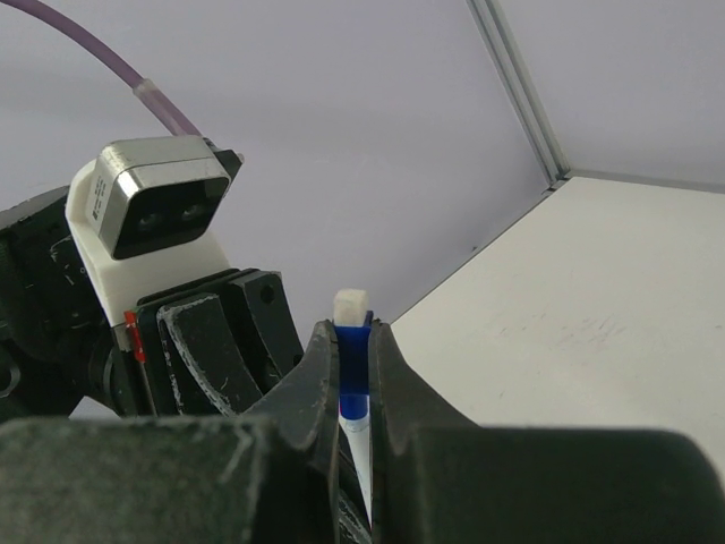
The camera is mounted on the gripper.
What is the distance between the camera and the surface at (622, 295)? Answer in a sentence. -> The estimated depth of the surface at (622, 295) from the camera is 51.5 cm.
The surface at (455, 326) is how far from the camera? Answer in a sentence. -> The depth at the surface at (455, 326) is 62.5 cm.
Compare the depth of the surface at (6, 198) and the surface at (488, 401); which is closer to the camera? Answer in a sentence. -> In the comparison between the surface at (6, 198) and the surface at (488, 401), the closer to the camera is the surface at (488, 401).
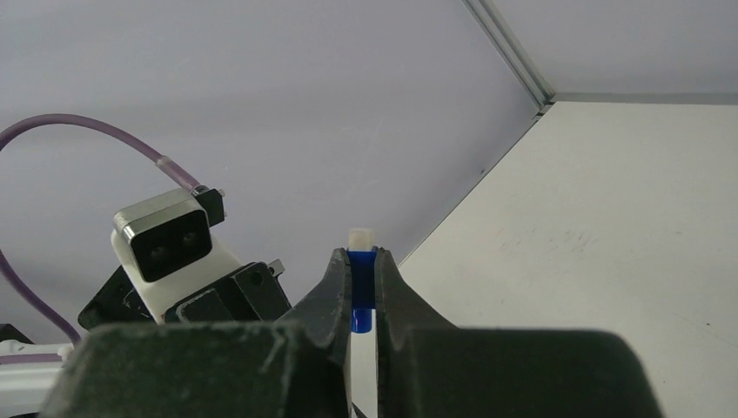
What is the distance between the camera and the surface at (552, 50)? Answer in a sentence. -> The estimated depth of the surface at (552, 50) from the camera is 63.1 cm.
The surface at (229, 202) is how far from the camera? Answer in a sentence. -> The depth at the surface at (229, 202) is 68.0 cm.
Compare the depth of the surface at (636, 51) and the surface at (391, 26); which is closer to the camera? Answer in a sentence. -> In the comparison between the surface at (636, 51) and the surface at (391, 26), the closer to the camera is the surface at (636, 51).
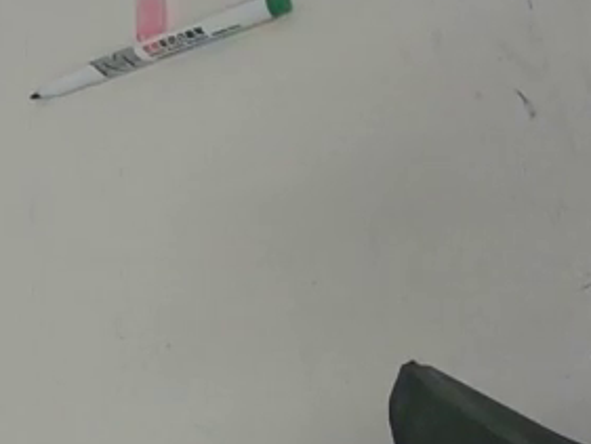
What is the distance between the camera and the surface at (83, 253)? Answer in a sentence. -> The estimated depth of the surface at (83, 253) from the camera is 39.5 cm.
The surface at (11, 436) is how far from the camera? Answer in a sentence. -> The depth at the surface at (11, 436) is 38.0 cm.
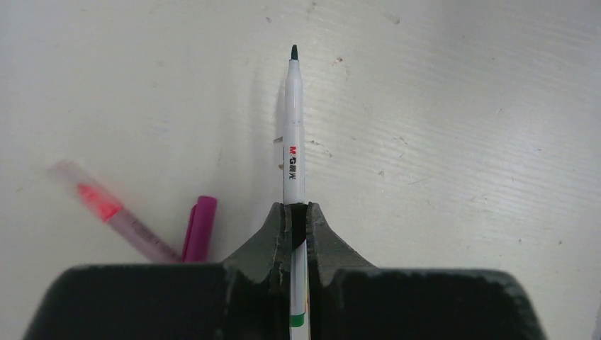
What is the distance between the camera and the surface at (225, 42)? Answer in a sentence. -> The estimated depth of the surface at (225, 42) from the camera is 17.7 cm.
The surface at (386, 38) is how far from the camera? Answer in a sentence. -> The depth at the surface at (386, 38) is 18.7 cm.
